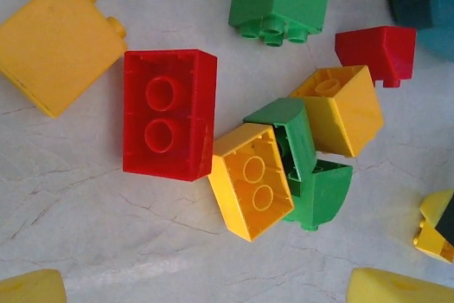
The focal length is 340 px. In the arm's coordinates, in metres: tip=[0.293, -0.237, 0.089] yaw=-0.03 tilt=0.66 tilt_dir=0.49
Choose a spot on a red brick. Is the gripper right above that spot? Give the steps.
Red brick: pixel (169, 114)
Spot straight below the gripper: (116, 219)
Error right in the picture ≈ 0.014 m
Error up in the picture ≈ 0.046 m
Picture right, in the arm's axes = (cos(yaw), sin(yaw)) = (cos(-0.03), sin(-0.03)) = (1.000, -0.030)
Picture up, in the arm's axes = (-sin(yaw), cos(yaw)) = (0.030, 1.000)
Move = error right × picture right + error up × picture up = 0.014 × (1.000, -0.030) + 0.046 × (0.030, 1.000) = (0.015, 0.046) m
Target = tip + move = (0.293, -0.237) + (0.015, 0.046) = (0.308, -0.191) m
Length of the move = √(0.015² + 0.046²) = 0.048 m
Lined up (within 0.02 m)? 0.048 ≥ 0.02, so no
